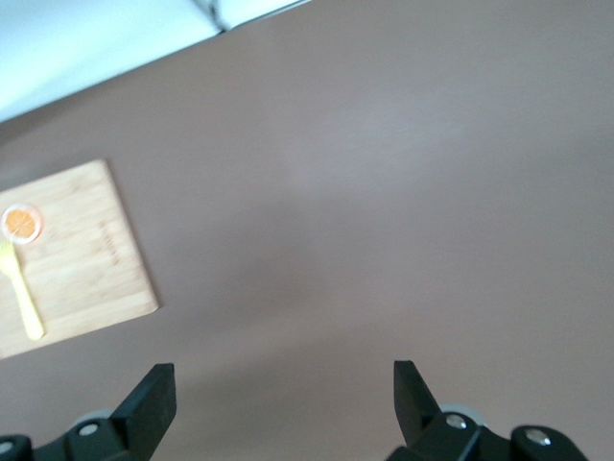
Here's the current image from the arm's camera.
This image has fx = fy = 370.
Prompt: How far does the camera sit from the spot at pixel (x=276, y=393)? [millimeters] Use a full sentence.
Response: Relative to the camera, the spot at pixel (x=276, y=393) sits at a depth of 588 mm.

Prompt: the depth at the spot at pixel (x=509, y=27)? [millimeters] Use a full sentence.
Response: In this image, the depth of the spot at pixel (x=509, y=27) is roughly 504 mm.

Prompt: How far is the spot at pixel (x=120, y=94) to the spot at pixel (x=228, y=281)? [millimeters] Use a full sentence.
Response: The estimated distance from the spot at pixel (x=228, y=281) to the spot at pixel (x=120, y=94) is 316 mm.

Prompt: How far does the spot at pixel (x=450, y=354) lie from the point of view of this shot? [millimeters] Use a full sentence.
Response: From the lens, the spot at pixel (x=450, y=354) is about 569 mm away.

Prompt: Give me the range from the camera to the spot at pixel (x=228, y=281). [millimeters] Use a full sentence.
Response: The spot at pixel (x=228, y=281) is at a depth of 566 mm.

Prompt: I'd like the distance from the camera to the spot at pixel (x=507, y=279). [millimeters] Use a full sentence.
Response: Relative to the camera, the spot at pixel (x=507, y=279) sits at a depth of 551 mm.

Prompt: Measure the straight-line distance from the spot at pixel (x=276, y=393) to the spot at pixel (x=507, y=279). [millimeters] Use a full sentence.
Response: Taking depth into account, the spot at pixel (x=276, y=393) and the spot at pixel (x=507, y=279) are 395 mm apart.

